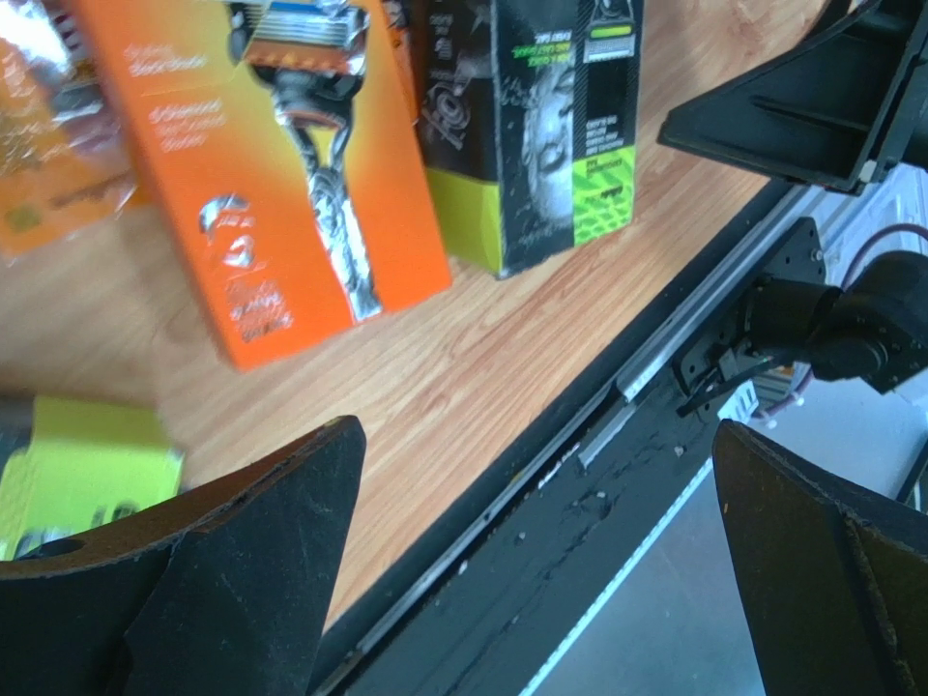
side offset the small orange blister pack near (x=0, y=146) ... 180mm to the left
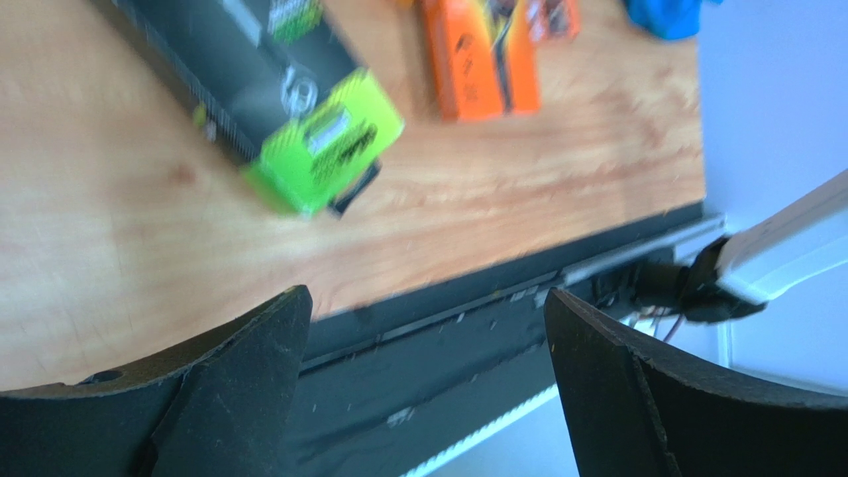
side offset the arm bases near (x=418, y=358) ... 10mm to the left
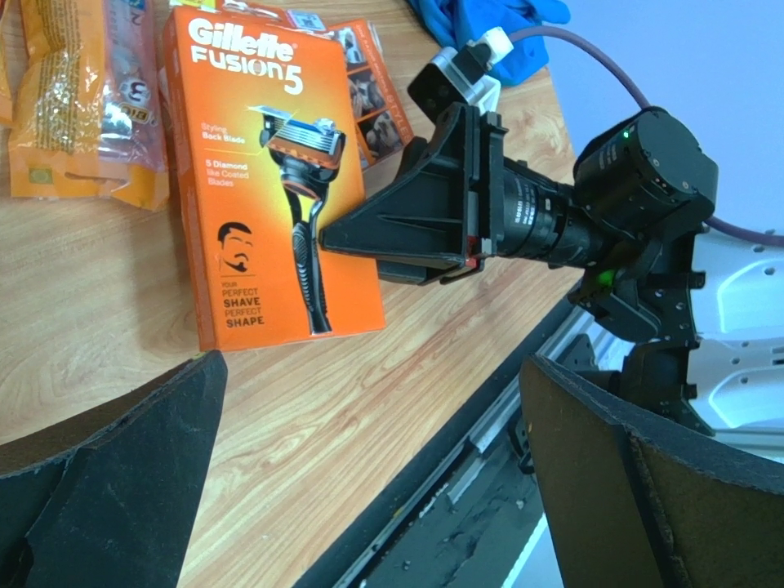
side offset the orange Gillette box near (x=275, y=184) ... 55mm to the left
